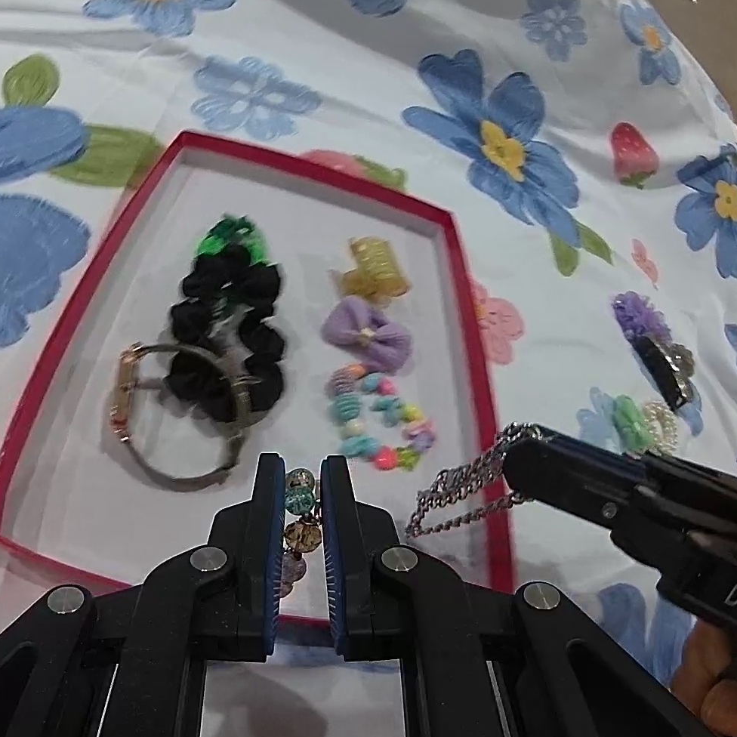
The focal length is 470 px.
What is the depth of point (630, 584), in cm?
19.7
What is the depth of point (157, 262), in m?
0.25
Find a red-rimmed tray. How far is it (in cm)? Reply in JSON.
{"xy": [72, 503], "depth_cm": 16.2}
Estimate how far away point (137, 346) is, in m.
0.19
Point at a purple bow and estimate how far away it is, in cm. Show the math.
Pixel: (361, 329)
Opposite edges: (332, 312), (405, 360)
Span in pixels = sqrt((405 - 332)^2 + (360 - 312)^2) = 87 px
Actual span ≈ 4.8 cm
Depth = focal length * actual span / span in pixels = 470 * 4.8 / 87 = 25.9 cm
